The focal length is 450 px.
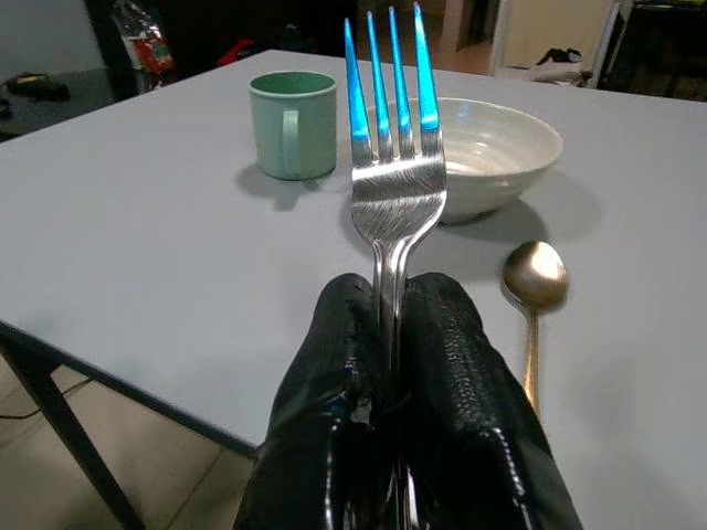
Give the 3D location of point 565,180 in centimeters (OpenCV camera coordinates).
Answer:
(19.6, -7.5, 41.7)

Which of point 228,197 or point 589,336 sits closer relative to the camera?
point 589,336

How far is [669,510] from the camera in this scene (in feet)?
0.612

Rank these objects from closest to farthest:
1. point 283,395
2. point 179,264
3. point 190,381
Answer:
point 283,395, point 190,381, point 179,264

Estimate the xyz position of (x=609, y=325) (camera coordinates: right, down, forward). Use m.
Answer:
(0.153, 0.039, 0.269)

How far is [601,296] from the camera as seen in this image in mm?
288

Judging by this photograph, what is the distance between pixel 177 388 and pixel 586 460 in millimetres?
202

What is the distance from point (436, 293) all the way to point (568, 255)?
281 mm

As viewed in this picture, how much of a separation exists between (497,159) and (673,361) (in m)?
0.199

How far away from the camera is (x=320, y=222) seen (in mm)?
360

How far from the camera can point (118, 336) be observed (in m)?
0.262

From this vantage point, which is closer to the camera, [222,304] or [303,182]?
[222,304]

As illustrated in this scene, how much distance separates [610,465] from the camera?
0.202 meters

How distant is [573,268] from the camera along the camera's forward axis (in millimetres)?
310

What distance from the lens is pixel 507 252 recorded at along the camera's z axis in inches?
12.79

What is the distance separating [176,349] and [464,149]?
28.3cm

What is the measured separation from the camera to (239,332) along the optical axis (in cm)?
26.5

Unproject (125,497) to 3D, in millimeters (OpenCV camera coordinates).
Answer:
(-395, 407, 769)

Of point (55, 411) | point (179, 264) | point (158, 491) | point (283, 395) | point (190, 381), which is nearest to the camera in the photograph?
point (283, 395)

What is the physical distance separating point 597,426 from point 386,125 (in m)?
0.187

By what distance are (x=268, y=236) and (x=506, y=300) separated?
0.585 ft

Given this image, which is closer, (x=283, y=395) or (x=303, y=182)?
(x=283, y=395)

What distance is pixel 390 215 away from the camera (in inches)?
4.30
